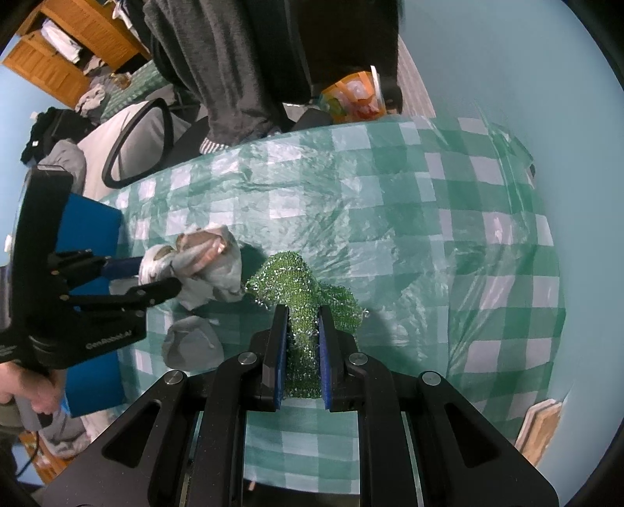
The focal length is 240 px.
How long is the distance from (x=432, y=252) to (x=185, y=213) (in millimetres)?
261

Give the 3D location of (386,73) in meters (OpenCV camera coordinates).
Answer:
(0.351, -0.747, 0.749)

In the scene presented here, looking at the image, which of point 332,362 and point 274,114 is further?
point 274,114

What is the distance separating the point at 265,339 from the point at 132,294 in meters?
0.114

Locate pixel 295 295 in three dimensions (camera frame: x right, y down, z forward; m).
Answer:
(-0.003, 0.022, 0.122)

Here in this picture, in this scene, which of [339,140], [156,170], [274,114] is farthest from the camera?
[156,170]

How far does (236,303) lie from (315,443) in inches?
6.30

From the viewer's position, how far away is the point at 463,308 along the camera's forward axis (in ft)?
0.540

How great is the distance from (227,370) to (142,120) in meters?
1.293

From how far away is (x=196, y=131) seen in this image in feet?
1.944

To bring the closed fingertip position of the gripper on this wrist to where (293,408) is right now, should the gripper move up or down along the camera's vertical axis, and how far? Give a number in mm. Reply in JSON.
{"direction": "down", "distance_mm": 107}

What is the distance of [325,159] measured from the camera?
22.1cm

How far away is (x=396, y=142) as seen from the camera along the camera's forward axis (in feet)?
0.670

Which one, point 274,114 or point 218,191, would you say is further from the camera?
point 274,114

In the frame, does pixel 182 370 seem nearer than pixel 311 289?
No

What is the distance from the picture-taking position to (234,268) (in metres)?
0.188

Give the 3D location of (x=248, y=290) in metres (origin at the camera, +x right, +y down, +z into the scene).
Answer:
(-0.031, 0.022, 0.138)

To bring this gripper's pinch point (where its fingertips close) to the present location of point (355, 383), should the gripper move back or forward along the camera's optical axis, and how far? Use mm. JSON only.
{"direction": "back", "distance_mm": 60}

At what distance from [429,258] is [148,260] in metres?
0.241

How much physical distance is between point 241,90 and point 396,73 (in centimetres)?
73.8

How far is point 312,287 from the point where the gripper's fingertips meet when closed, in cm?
1.9

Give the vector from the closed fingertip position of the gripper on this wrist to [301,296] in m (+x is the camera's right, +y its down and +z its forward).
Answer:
(-0.001, -0.015, -0.008)

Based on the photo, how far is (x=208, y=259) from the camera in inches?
7.09

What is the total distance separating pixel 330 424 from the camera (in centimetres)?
17.8

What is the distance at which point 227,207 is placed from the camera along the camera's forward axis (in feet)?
0.794

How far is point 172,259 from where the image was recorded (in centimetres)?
17.9

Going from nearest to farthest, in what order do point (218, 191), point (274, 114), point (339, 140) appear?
point (339, 140) → point (218, 191) → point (274, 114)
